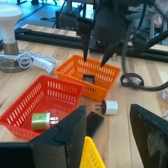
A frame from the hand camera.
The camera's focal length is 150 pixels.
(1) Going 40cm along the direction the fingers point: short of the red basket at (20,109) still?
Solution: No
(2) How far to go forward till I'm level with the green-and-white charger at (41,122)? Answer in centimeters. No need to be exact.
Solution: Approx. 16cm
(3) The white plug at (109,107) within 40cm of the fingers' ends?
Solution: Yes
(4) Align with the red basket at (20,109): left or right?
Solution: Left
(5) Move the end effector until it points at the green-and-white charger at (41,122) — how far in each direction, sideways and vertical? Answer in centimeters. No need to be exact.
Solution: Left 12cm; down 11cm
